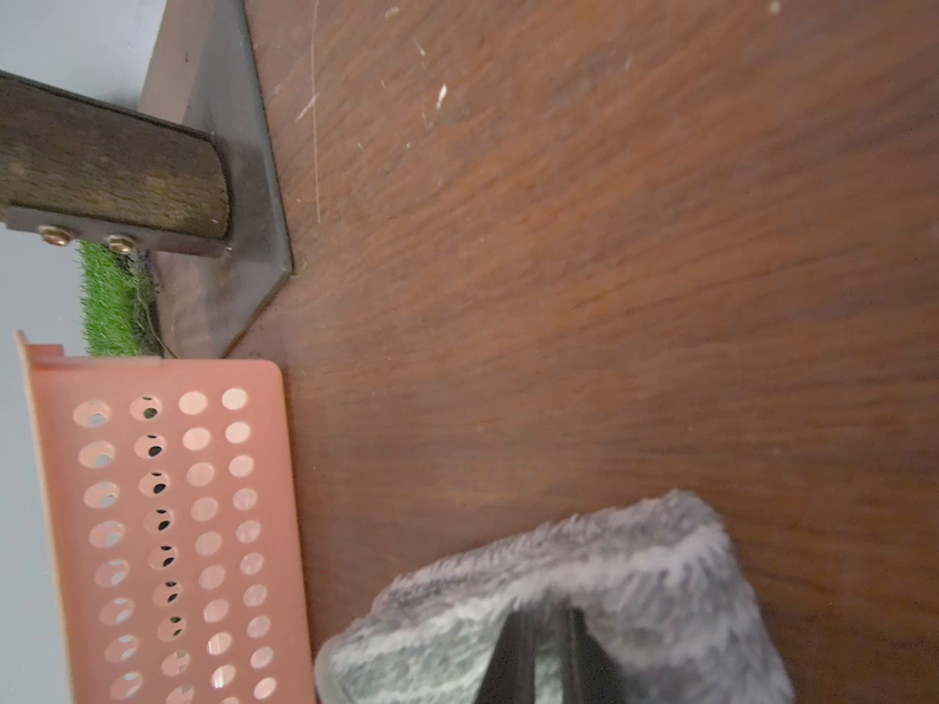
the cloth at (641, 565) vertical misalignment, end effector frame ... 0.9 inches up
the cloth at (641, 565) lateral displacement ... 0.8 inches right
